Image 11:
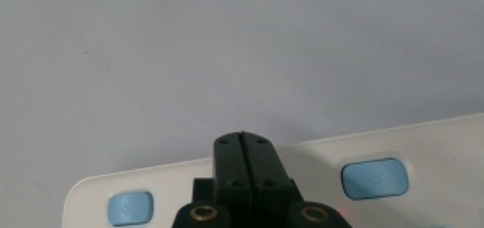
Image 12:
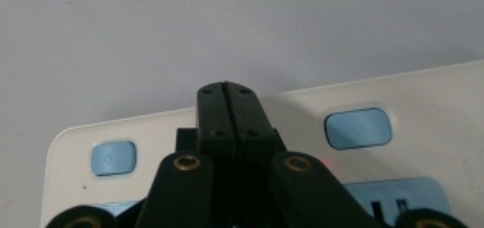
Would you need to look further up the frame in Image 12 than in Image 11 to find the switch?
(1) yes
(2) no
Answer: 1
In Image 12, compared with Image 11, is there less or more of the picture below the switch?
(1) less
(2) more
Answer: 2
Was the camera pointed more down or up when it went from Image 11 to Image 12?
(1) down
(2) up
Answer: 1
